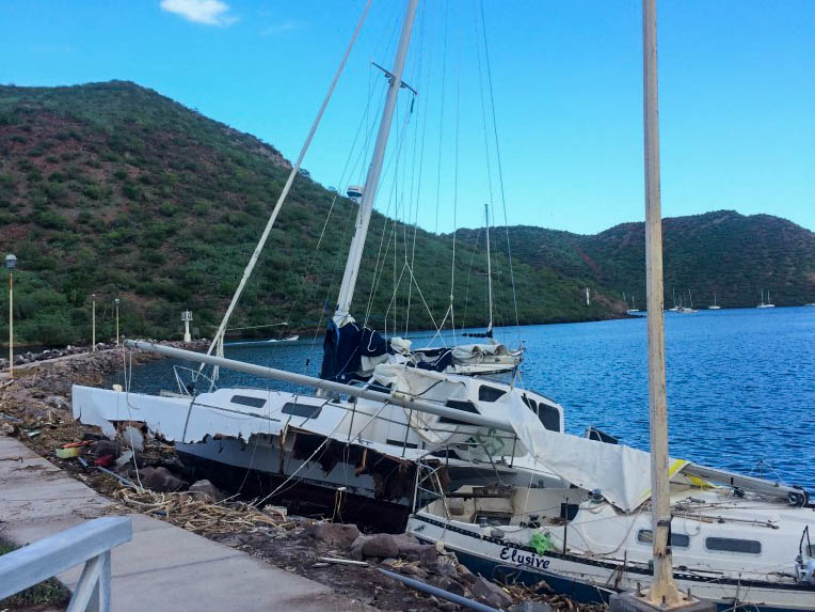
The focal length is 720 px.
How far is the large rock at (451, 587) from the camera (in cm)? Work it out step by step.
Edge pixels: (436, 580), (466, 591)
Real size ≈ 31.3 cm
Size in pixels = √((466 - 436)² + (591 - 580)²) = 32 px
Distance from the camera = focal length · real size / size in pixels = 720 · 31.3 / 32 = 704.2 cm
